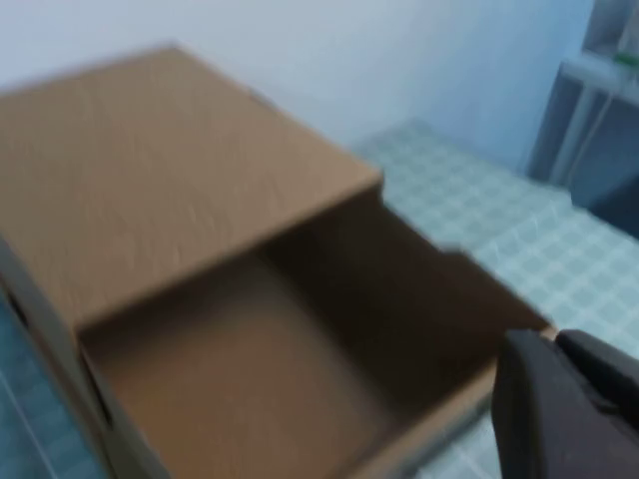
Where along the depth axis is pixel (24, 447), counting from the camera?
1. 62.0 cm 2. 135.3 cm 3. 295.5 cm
1.

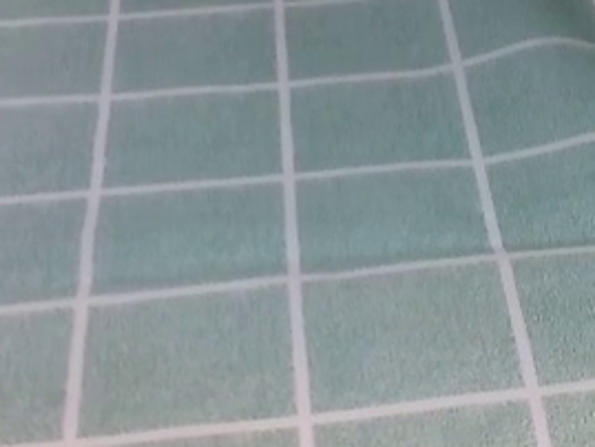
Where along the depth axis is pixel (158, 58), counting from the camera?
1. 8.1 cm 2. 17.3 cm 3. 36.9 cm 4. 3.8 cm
3.

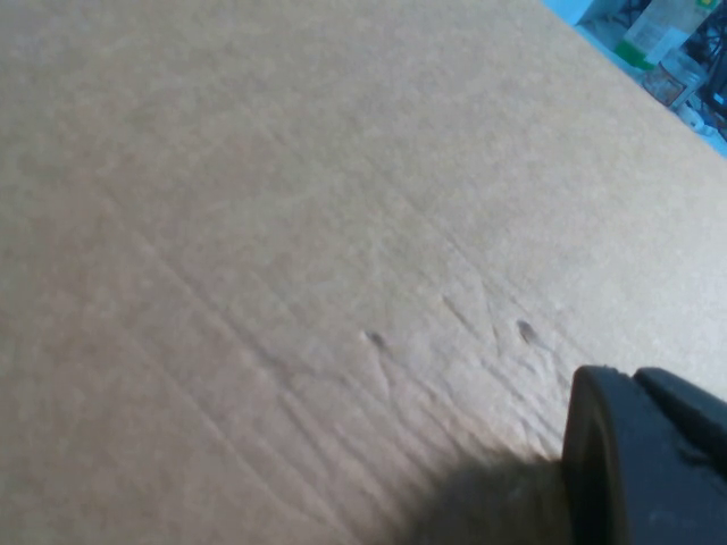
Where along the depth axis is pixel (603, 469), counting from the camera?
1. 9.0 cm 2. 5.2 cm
1.

